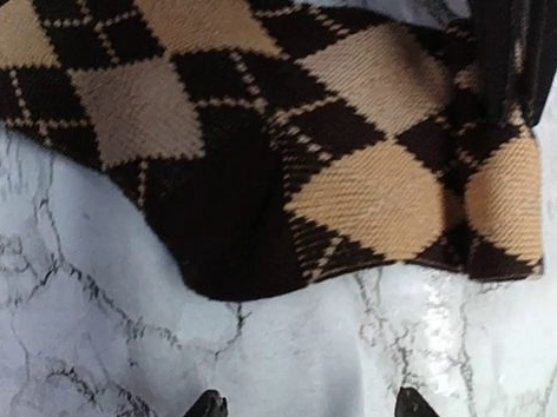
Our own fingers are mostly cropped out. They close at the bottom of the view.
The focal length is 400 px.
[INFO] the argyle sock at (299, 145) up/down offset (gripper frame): 6 cm up
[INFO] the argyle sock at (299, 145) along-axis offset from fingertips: 4 cm
